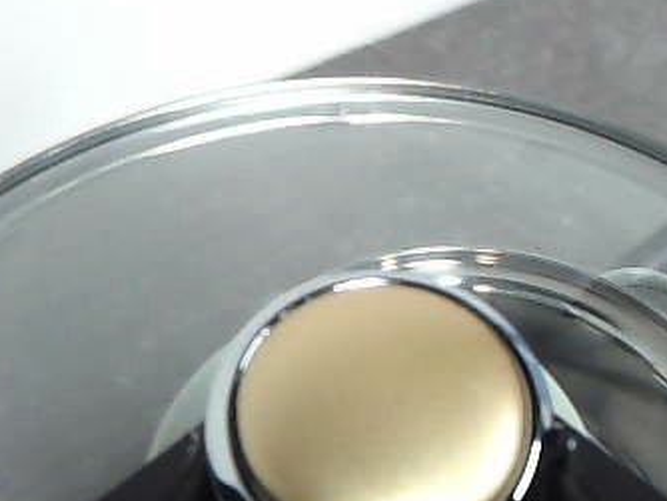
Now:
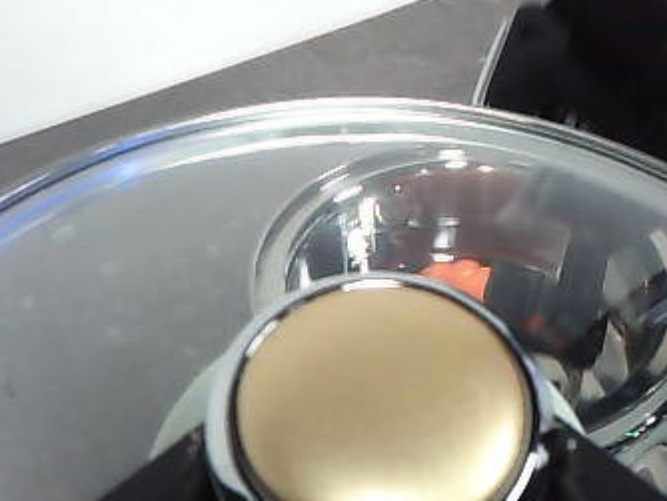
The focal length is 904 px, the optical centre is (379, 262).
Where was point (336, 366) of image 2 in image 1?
moved
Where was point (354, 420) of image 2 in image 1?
moved
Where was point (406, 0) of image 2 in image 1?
[340, 46]
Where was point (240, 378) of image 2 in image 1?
moved
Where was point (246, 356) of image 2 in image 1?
moved
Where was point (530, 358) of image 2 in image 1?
moved
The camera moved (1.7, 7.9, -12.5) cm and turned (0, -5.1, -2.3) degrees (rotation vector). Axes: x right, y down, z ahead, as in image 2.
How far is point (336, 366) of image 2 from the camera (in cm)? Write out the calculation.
In image 1: it moved, so can't triangulate
Depth by eye ≈ 11.1 cm
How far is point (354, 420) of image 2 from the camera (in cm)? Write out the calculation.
In image 1: it moved, so can't triangulate
Depth by eye ≈ 10.6 cm
